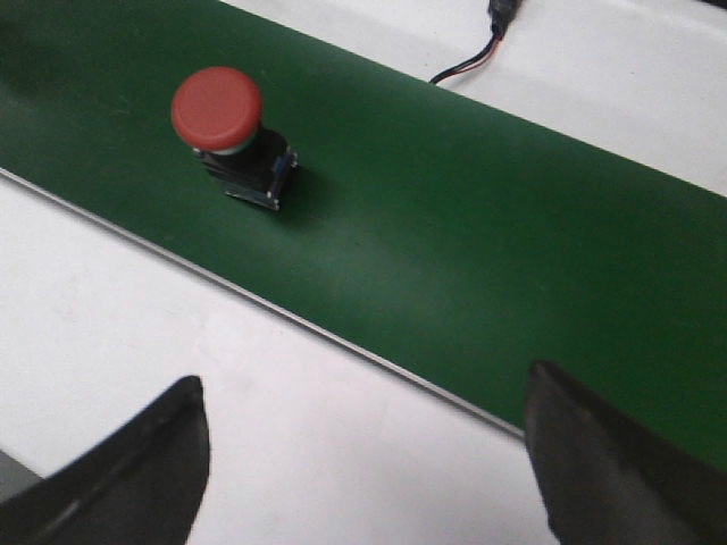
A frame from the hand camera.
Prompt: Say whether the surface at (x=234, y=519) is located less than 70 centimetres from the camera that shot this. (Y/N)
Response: Y

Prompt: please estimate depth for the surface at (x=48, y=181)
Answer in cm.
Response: 30.8

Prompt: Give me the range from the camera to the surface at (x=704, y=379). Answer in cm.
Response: 25.4

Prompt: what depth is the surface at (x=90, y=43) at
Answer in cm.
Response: 32.4

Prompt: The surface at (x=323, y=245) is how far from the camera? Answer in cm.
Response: 28.6

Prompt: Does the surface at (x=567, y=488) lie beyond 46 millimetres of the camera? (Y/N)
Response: Y

